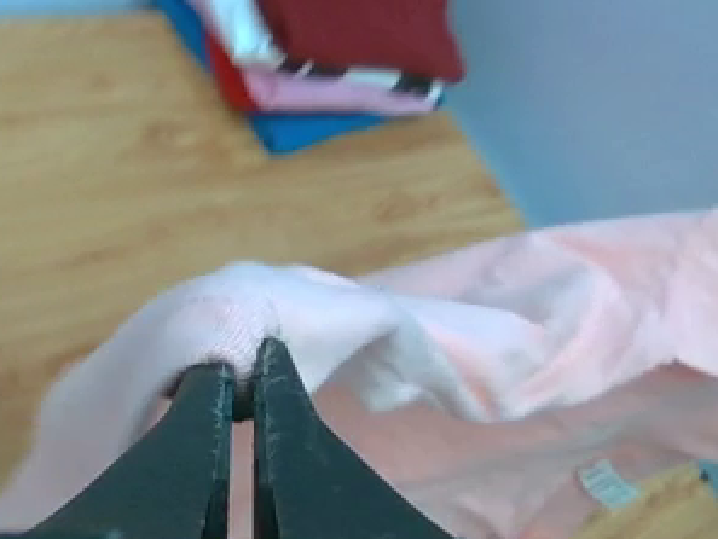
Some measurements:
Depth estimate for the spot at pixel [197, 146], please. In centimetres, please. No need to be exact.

85

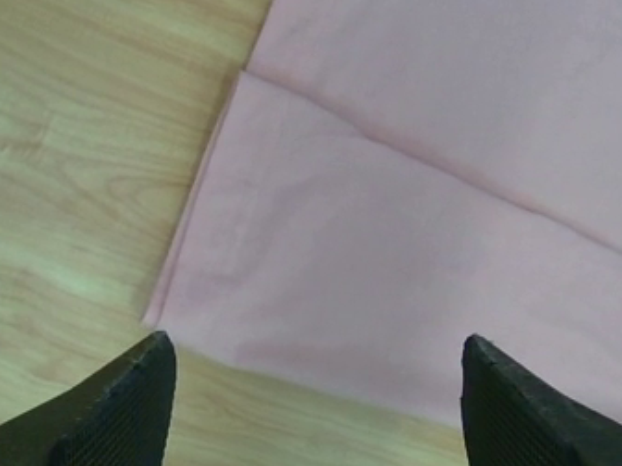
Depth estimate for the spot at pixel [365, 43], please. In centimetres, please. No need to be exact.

32

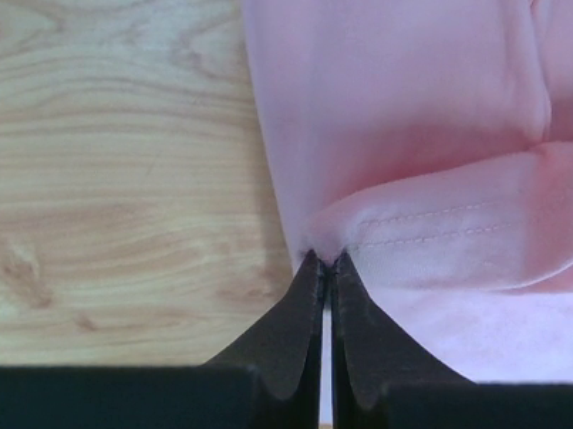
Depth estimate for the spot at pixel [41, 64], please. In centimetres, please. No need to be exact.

17

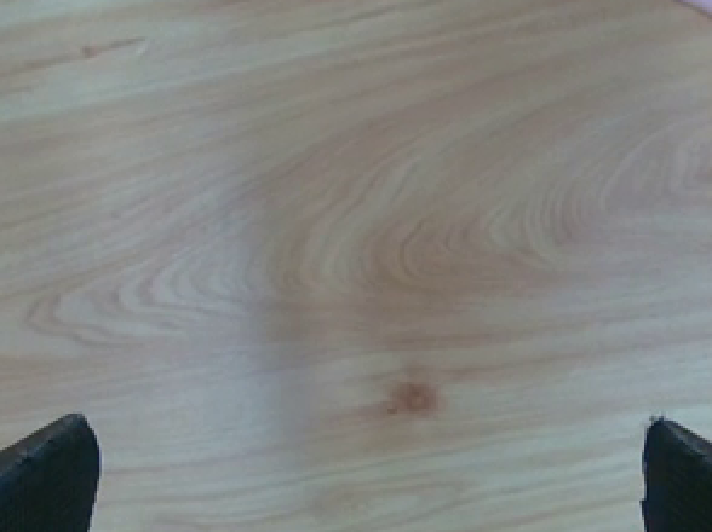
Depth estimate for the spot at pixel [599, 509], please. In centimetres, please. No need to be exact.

33

